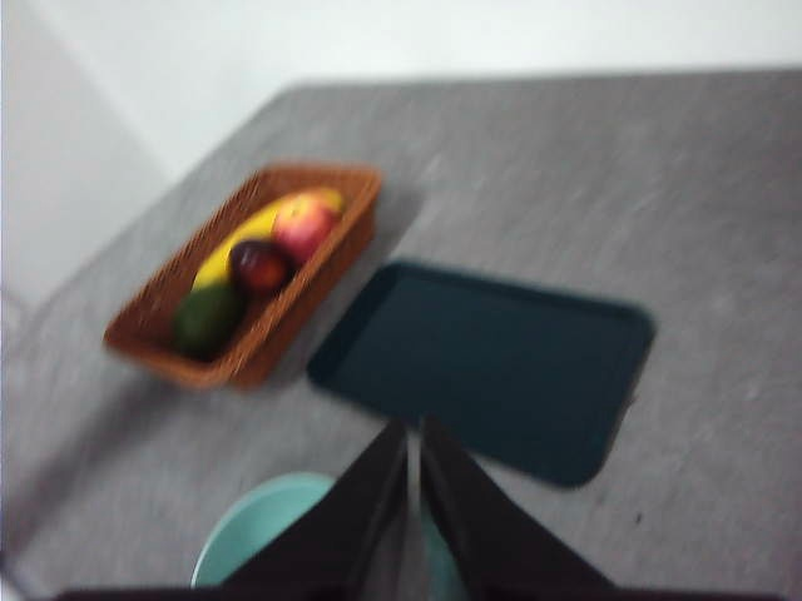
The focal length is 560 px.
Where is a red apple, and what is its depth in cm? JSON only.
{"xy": [305, 222], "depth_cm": 54.2}
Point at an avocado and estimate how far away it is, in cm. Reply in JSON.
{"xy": [209, 312], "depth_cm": 53.6}
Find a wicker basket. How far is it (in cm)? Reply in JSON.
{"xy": [140, 332], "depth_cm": 56.9}
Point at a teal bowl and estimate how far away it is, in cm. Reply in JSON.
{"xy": [263, 513], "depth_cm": 38.8}
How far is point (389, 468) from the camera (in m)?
0.096
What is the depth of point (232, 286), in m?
0.566
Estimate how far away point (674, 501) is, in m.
0.352
